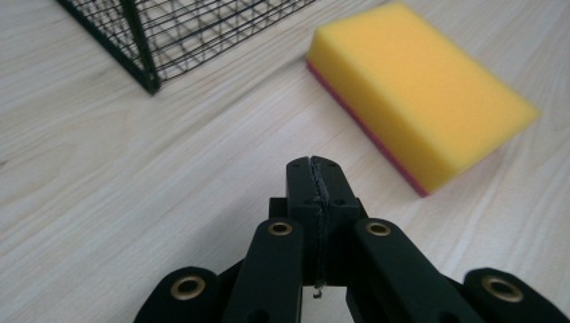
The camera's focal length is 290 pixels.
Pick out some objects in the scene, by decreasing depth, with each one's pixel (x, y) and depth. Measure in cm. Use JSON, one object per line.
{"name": "black wire basket", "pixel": [157, 42], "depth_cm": 18.6}
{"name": "yellow sponge", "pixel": [434, 112], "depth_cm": 14.3}

